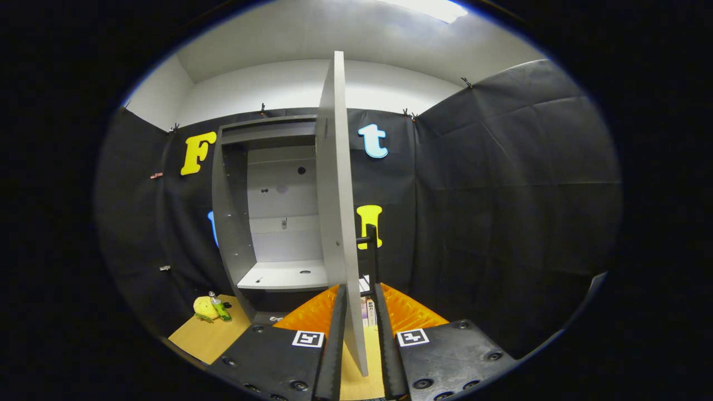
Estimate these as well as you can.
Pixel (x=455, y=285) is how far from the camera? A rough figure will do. Approximately 86 cm.
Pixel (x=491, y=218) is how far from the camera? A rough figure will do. Approximately 69 cm.
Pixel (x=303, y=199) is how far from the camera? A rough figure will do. Approximately 80 cm.
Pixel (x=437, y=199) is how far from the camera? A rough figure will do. Approximately 106 cm.
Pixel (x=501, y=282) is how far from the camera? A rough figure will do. Approximately 59 cm.
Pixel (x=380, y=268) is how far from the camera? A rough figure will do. Approximately 117 cm.
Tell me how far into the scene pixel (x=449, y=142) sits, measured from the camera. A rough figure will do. Approximately 92 cm.
